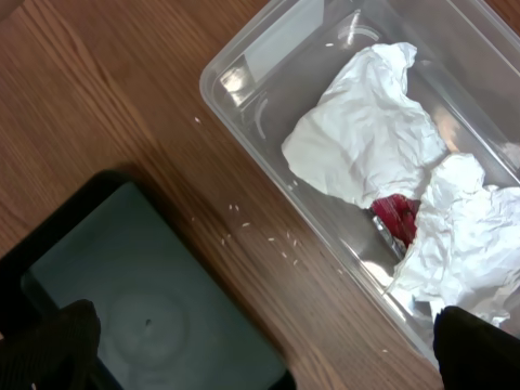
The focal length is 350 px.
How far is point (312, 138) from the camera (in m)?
0.315
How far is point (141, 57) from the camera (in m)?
0.360
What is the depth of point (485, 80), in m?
0.325
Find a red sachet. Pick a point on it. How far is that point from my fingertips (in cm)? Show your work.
Where the fingertips would meet: pixel (265, 320), depth ~ 9.5 cm
Red sachet: pixel (394, 215), depth ~ 30.8 cm
Forward = object depth - fingertip depth = 30.8 - 9.5 = 21.3 cm
Right of the fingertips ~ 11.2 cm
Down from the fingertips ~ -1.7 cm
Straight-line distance = sqrt(forward**2 + right**2 + down**2) = sqrt(21.3**2 + 11.2**2 + (-1.7)**2) = 24.1 cm
